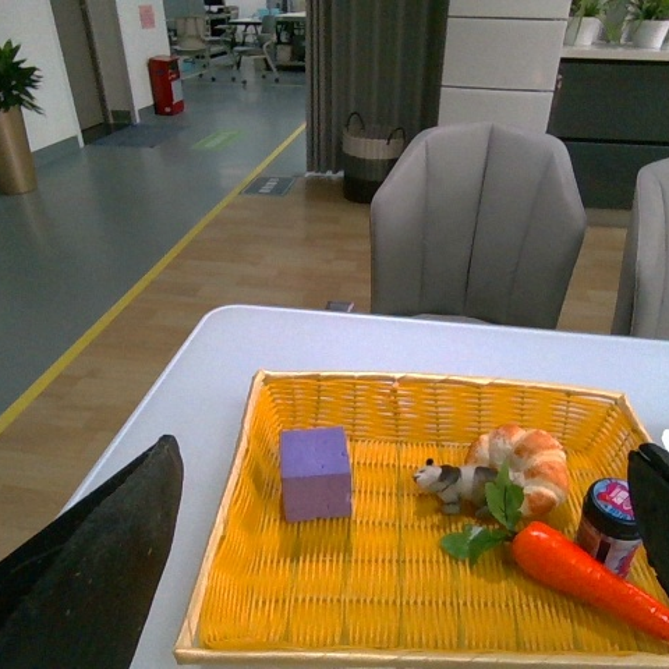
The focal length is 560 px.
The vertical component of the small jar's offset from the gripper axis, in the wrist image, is 0.26 m down.
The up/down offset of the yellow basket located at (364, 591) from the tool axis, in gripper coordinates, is 0.32 m down.
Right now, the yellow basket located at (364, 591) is 0.38 m from the gripper tips.
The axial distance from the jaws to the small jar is 0.21 m.
